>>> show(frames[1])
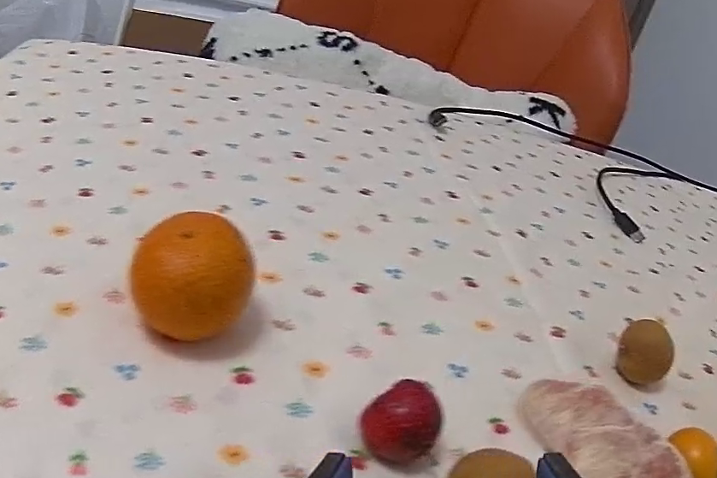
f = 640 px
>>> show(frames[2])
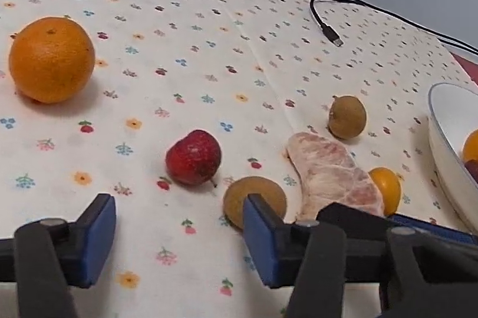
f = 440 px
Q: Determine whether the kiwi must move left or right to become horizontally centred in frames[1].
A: left
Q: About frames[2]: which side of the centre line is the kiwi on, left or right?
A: right
